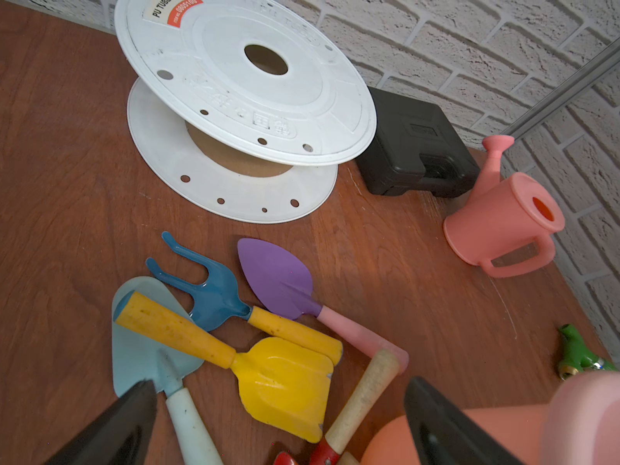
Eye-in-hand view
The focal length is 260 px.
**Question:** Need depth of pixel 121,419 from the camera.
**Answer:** 2.6in

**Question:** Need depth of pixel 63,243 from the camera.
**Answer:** 8.3in

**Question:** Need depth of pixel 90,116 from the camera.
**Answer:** 10.8in

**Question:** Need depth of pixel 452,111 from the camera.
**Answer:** 25.2in

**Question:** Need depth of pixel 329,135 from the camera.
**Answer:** 11.3in

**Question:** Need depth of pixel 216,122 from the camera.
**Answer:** 8.7in

